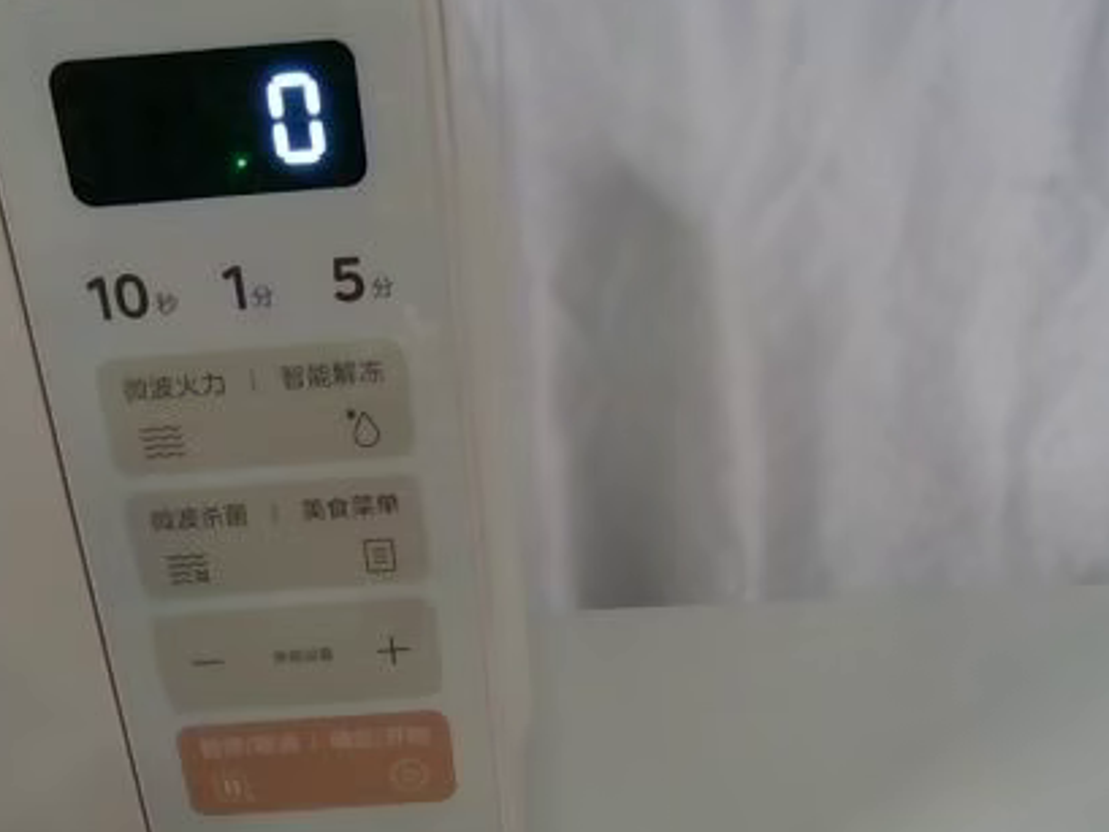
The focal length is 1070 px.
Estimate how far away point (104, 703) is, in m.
0.229
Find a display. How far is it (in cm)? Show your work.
Location: (253, 120)
Edges: (59, 135), (359, 111)
Size in the image = sqrt((359 - 59)^2 + (135 - 111)^2) = 301 px
Physical size ≈ 5.3 cm
Distance = focal length * physical size / size in the image = 1070 * 5.3 / 301 = 18.8 cm
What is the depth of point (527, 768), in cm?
38.6
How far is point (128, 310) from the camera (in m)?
0.198
